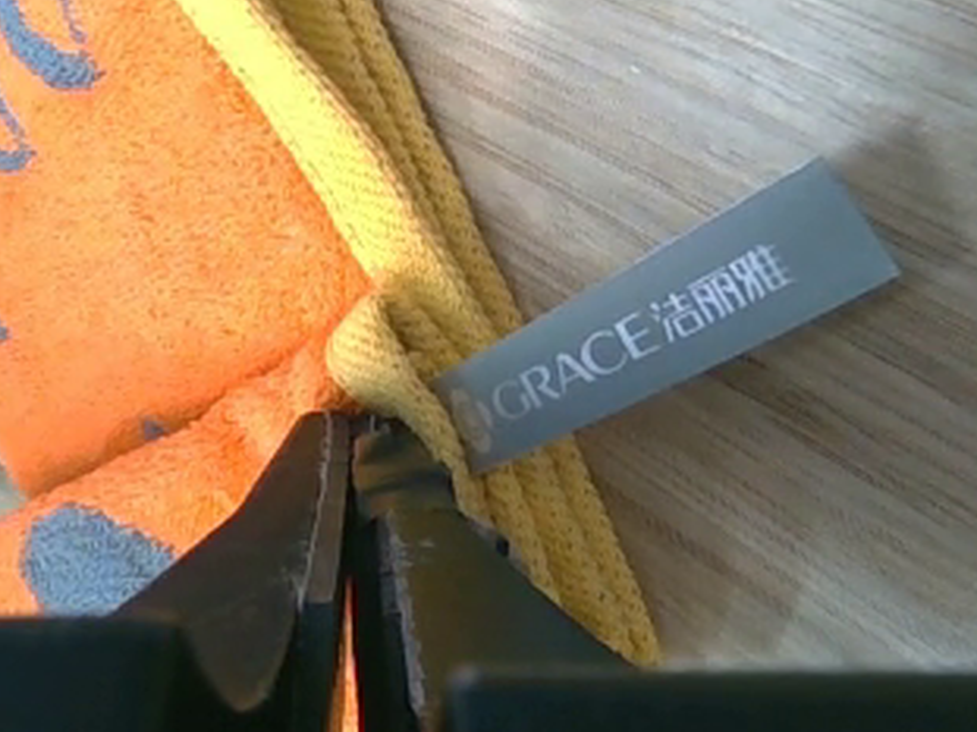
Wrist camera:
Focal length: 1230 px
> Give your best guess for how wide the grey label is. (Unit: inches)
0.5
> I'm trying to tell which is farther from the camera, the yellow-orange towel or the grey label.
yellow-orange towel
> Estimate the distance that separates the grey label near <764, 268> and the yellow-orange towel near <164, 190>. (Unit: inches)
3.5
